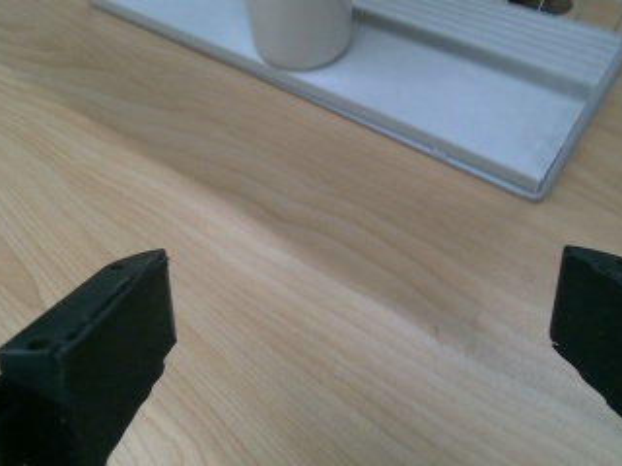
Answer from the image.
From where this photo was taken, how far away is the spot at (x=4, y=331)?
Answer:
approx. 20.0 cm
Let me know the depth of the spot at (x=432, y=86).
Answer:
approx. 25.3 cm
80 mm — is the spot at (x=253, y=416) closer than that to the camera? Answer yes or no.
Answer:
no
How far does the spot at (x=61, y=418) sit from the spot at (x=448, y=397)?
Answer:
approx. 14.7 cm
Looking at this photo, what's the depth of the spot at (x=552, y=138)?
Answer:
approx. 22.2 cm
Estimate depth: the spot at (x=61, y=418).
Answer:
approx. 5.9 cm
